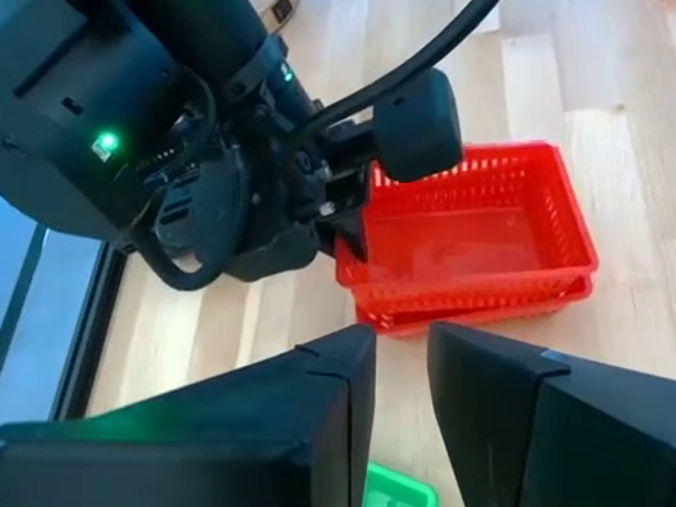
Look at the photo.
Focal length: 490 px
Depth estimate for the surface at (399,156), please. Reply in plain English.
Measured from the camera, the surface at (399,156) is 24.0 centimetres away.
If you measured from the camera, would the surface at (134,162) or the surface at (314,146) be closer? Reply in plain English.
Between the surface at (134,162) and the surface at (314,146), the one more in the foreground is the surface at (134,162).
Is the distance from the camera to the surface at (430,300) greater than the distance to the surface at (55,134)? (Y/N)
Y
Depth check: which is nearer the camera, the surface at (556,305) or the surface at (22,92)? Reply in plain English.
Comparing the surface at (556,305) and the surface at (22,92), the smaller distance from the camera belongs to the surface at (22,92).
